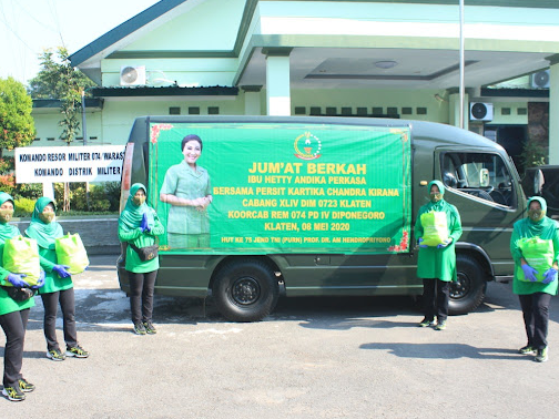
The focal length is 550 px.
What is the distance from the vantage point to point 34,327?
697 centimetres

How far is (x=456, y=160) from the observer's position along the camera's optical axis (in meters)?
7.48

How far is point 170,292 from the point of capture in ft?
22.8

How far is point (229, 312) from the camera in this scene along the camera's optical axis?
23.2 feet

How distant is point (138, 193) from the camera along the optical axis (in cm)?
631

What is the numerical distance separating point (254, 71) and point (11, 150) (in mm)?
7026

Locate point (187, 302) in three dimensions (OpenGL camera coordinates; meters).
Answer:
(-1.42, -1.43, -8.40)

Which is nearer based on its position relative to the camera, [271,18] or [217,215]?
[217,215]

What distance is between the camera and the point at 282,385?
5049mm

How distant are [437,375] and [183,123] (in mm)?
4137

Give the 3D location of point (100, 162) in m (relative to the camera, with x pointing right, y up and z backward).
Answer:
(-4.21, 1.11, -12.70)

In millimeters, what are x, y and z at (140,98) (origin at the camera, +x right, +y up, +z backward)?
(-3973, 3180, -15477)

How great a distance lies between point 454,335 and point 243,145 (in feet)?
11.4

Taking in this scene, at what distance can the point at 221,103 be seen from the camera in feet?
54.2

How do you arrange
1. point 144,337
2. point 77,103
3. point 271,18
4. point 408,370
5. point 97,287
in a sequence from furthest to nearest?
point 77,103
point 271,18
point 97,287
point 144,337
point 408,370

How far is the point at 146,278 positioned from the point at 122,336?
786 mm

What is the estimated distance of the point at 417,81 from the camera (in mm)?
16527

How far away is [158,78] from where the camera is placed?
16.0 meters

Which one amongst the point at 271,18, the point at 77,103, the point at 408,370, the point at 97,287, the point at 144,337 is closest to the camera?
the point at 408,370

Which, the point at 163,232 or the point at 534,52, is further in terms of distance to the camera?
the point at 534,52

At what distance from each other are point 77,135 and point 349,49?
8.44m

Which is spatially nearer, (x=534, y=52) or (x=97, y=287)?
(x=97, y=287)

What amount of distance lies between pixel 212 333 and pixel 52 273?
84.2 inches
